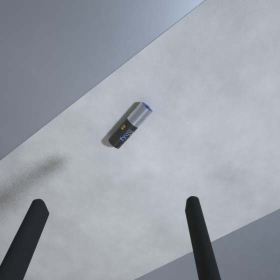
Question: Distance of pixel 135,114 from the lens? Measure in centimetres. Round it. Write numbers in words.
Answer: Twenty centimetres.

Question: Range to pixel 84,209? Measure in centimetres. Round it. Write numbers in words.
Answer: Twenty-six centimetres.

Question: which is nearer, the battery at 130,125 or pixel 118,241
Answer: The battery at 130,125.

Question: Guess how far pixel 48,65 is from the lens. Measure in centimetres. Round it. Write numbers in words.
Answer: Nineteen centimetres.

